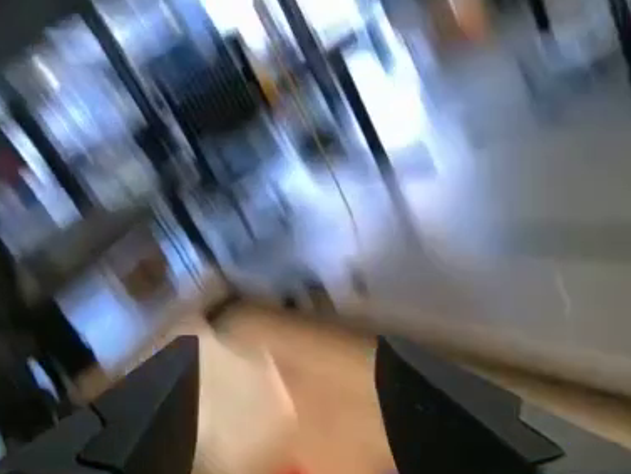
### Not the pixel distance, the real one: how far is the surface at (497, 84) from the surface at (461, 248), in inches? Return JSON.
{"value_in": 86.4}

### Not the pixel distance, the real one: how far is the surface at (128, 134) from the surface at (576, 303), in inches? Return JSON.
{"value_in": 99.8}

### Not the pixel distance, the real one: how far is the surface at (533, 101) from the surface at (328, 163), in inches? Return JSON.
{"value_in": 53.1}

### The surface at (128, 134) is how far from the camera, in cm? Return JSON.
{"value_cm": 321.8}

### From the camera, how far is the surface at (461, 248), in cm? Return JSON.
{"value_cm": 252.7}

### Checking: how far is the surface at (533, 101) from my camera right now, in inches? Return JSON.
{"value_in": 145.5}

